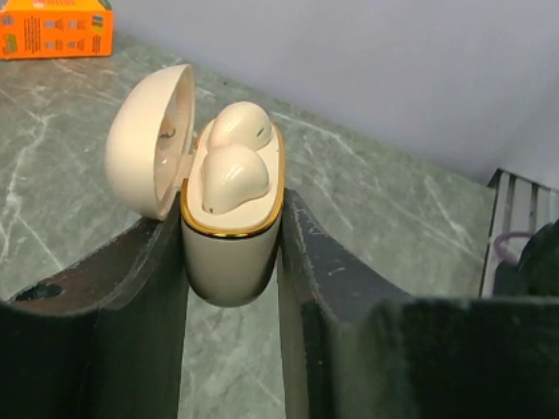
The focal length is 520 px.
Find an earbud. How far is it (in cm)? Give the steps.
Pixel: (236, 177)
Opposite edges: (201, 180), (268, 176)
Apparent span = √((268 - 201)² + (180 - 176)²) = 67 px
Actual span ≈ 1.5 cm
Distance = focal length · actual span / apparent span = 520 · 1.5 / 67 = 11.6 cm
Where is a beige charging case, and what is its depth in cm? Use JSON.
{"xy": [152, 160], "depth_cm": 10.4}
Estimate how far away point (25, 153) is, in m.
0.553
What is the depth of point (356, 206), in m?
0.588
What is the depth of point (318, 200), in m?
0.584
